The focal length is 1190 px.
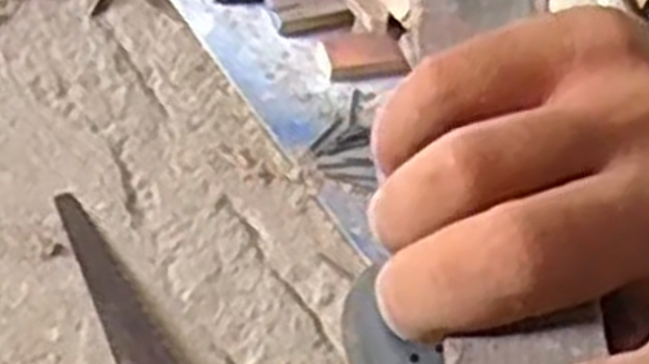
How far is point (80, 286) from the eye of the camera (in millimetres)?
860

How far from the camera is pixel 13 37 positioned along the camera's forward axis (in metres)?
0.993

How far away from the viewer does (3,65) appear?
97.6 centimetres

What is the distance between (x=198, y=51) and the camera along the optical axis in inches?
39.36

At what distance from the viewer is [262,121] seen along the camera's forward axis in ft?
3.160

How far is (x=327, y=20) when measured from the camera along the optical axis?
990 millimetres

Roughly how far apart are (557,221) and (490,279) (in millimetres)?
17

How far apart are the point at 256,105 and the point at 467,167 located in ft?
2.440

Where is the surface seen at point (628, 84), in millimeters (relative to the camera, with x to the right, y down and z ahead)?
(63, -20, 250)

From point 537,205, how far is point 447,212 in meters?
0.022

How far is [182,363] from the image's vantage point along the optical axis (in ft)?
2.713

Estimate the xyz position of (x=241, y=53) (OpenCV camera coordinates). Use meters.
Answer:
(-0.070, -0.108, 0.996)

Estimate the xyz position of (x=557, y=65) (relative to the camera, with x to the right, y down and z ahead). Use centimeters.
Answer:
(5.0, -2.5, 25.7)

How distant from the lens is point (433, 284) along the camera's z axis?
228 millimetres

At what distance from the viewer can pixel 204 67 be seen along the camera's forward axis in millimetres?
993
